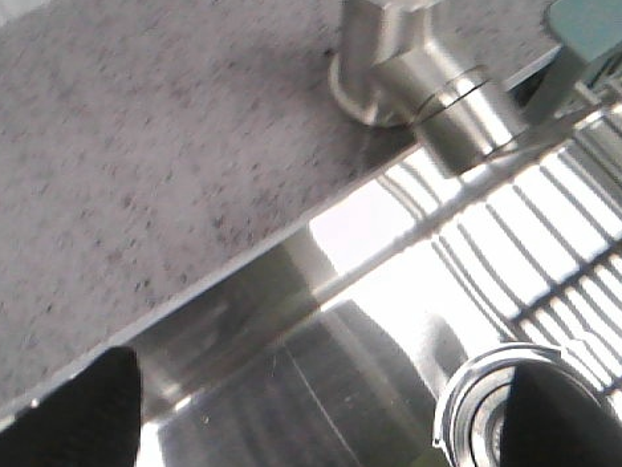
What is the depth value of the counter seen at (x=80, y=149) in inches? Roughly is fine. 12 inches.
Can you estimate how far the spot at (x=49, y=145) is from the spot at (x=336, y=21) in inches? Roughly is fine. 6 inches.
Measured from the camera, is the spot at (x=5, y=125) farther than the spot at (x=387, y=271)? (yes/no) No.
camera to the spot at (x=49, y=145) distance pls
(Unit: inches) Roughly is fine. 12 inches.
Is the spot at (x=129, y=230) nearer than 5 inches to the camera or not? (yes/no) No.
